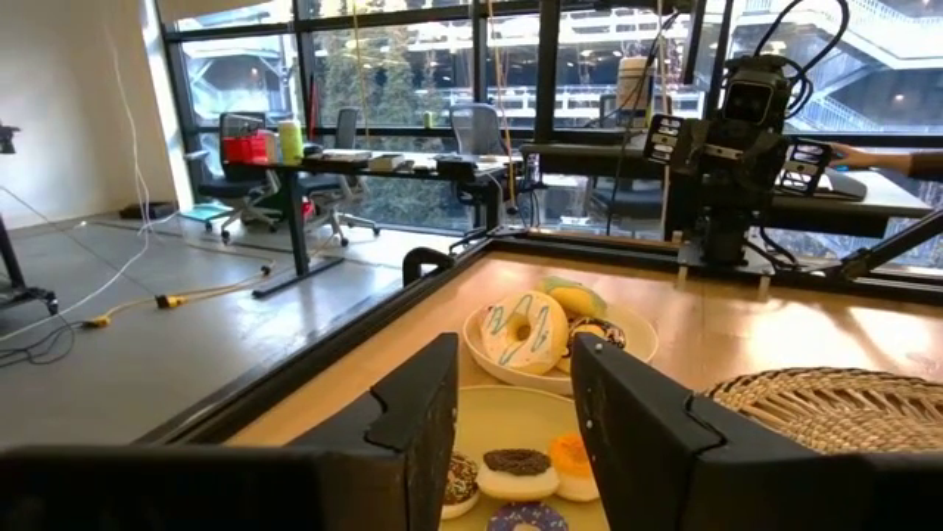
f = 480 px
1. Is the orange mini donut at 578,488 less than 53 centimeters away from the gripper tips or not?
Yes
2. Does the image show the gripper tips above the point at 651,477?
Yes
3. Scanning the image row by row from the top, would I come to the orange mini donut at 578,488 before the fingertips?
No
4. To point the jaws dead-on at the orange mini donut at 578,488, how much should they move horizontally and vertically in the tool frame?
5.3 centimeters right, then 17.1 centimeters down
